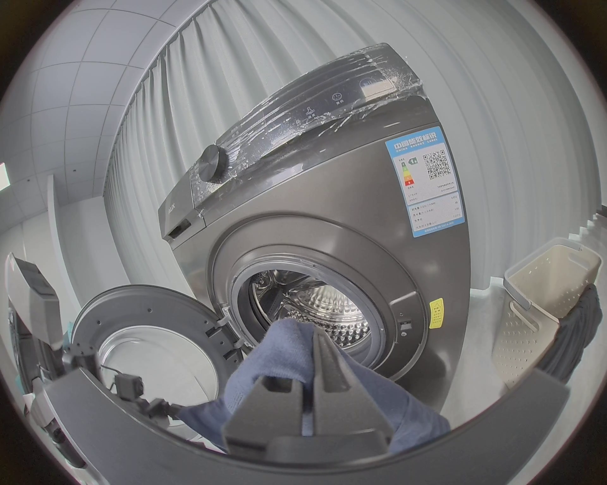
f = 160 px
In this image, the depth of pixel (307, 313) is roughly 59.2 cm.
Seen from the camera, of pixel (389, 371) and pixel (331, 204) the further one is pixel (389, 371).
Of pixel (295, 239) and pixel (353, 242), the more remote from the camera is pixel (295, 239).
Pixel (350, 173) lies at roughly 17.2 cm from the camera.
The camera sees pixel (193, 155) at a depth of 85.0 cm.
